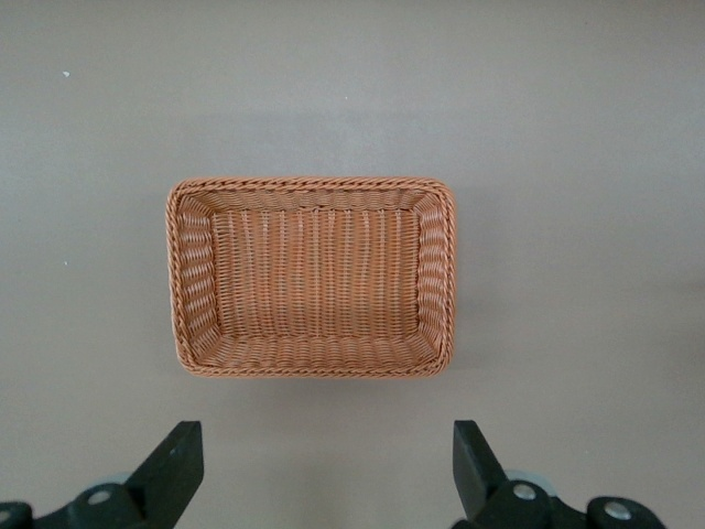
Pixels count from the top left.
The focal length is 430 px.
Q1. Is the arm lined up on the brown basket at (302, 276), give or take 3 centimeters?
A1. No

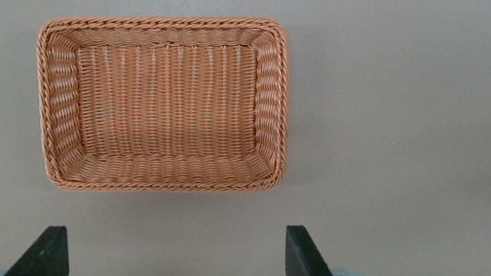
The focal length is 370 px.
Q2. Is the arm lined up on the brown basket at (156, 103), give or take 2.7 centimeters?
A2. No

